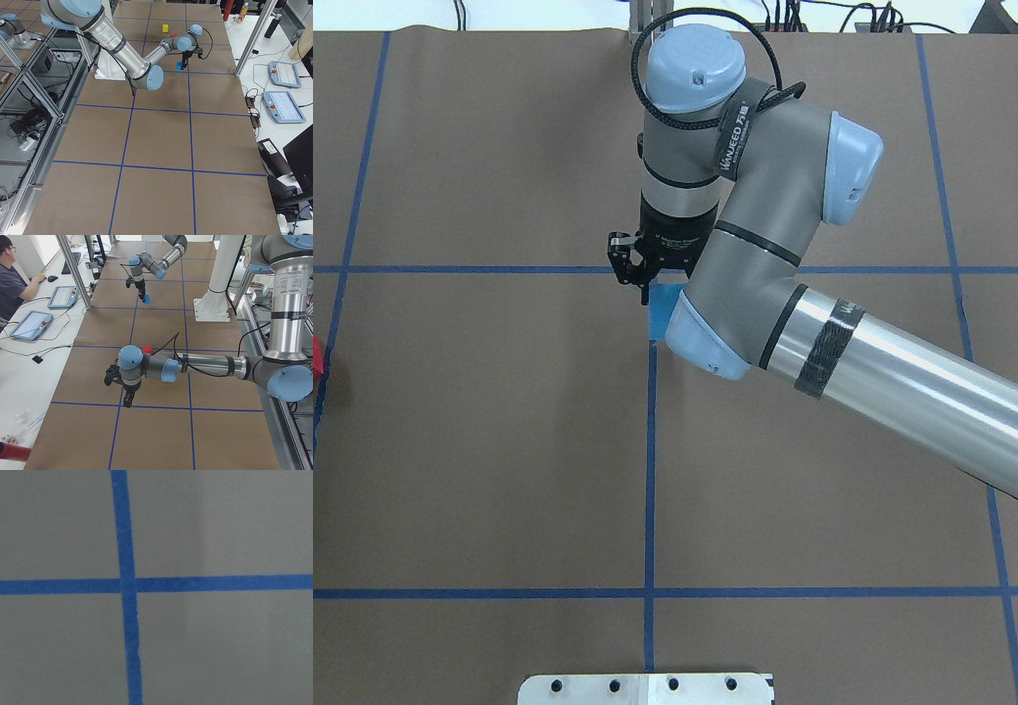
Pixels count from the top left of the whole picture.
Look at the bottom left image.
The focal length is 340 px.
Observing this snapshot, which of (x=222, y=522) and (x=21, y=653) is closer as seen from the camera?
(x=222, y=522)

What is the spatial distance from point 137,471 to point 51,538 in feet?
0.230

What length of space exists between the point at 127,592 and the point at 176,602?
3.3cm

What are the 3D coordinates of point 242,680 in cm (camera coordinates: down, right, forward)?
(6.2, 5.8, 23.5)

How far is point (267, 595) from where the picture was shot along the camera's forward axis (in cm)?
22.1

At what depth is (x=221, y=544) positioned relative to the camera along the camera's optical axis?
0.215 m

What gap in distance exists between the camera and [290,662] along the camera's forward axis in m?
0.230

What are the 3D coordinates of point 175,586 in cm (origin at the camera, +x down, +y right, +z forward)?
(-0.1, 1.2, 22.4)

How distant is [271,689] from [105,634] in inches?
4.64

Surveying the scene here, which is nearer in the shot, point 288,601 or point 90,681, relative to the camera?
point 288,601

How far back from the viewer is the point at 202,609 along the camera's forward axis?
0.226 m

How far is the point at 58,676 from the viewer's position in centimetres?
24.5

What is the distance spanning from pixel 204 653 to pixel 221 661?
1.3 centimetres

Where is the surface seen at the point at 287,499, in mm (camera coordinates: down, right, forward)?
(-54, 80, 206)

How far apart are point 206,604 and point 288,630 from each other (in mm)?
56

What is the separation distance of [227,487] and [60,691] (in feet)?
0.584

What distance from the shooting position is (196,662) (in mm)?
235

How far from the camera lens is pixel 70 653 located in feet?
0.787

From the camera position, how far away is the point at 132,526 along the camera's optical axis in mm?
217

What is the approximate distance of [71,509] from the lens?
0.713 ft
